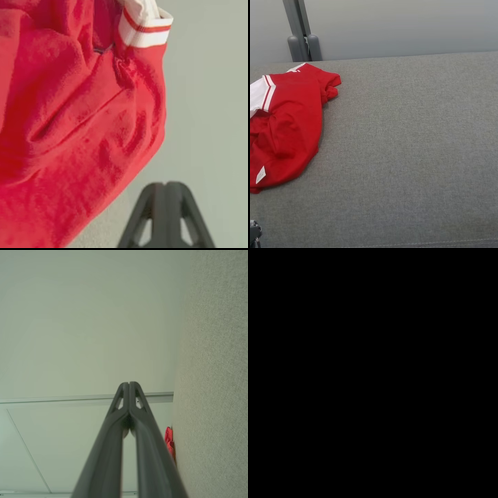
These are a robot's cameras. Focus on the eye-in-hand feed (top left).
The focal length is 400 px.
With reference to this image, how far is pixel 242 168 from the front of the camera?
0.80 m

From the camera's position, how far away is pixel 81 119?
19.2 cm

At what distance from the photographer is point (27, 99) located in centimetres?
18.2

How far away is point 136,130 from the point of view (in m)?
0.23

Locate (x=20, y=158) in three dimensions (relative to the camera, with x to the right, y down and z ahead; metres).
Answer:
(-0.047, 0.016, 0.183)

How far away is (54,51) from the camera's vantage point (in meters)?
0.19

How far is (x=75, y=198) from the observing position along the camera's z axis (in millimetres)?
210

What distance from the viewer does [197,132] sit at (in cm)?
78.7

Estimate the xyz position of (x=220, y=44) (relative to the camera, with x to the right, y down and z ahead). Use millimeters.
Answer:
(170, -138, 705)

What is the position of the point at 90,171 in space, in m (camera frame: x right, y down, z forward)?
(-0.018, 0.026, 0.217)

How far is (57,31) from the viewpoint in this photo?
0.19 meters

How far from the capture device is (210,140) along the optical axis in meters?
0.79
